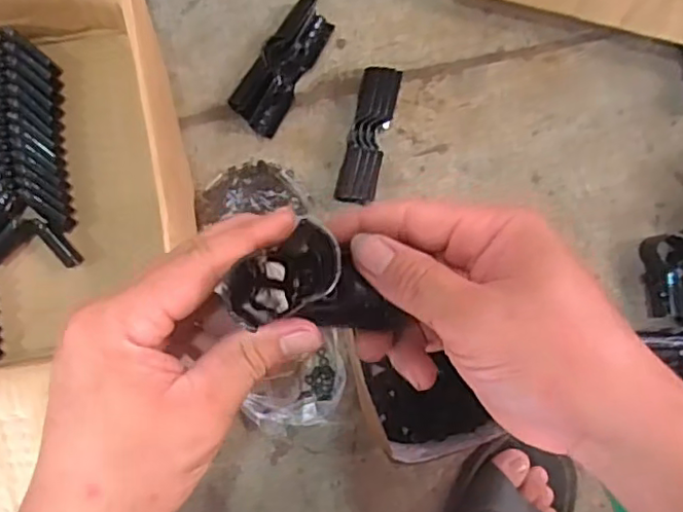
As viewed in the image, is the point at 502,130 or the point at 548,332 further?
the point at 502,130

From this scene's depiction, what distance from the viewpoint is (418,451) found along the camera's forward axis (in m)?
0.577

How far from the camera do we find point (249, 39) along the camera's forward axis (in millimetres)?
671

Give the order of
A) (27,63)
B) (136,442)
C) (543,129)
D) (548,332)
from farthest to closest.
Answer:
(543,129), (27,63), (548,332), (136,442)

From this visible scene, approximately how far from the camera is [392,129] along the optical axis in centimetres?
67.0

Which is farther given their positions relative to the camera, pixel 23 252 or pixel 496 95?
pixel 496 95

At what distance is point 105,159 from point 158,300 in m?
0.448

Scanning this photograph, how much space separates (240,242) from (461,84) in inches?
19.31

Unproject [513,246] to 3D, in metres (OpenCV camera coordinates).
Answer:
(0.069, -0.003, 0.270)

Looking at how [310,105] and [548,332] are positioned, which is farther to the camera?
[310,105]

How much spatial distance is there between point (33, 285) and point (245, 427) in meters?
0.258

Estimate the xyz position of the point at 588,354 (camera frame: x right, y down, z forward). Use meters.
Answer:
(0.091, 0.037, 0.246)

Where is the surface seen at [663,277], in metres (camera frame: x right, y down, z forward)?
(0.312, 0.022, 0.659)

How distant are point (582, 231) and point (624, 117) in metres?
0.135

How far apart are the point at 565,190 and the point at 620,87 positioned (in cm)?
13.1

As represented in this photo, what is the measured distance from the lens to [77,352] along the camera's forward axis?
226 mm

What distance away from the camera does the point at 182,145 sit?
644mm

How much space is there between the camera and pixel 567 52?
70.9 cm

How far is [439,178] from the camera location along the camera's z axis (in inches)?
26.34

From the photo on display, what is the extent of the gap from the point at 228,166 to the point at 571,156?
1.160 ft

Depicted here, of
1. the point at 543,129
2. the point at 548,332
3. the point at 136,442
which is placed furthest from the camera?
the point at 543,129

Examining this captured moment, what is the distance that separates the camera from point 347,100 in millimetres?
669

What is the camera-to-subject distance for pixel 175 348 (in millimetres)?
286
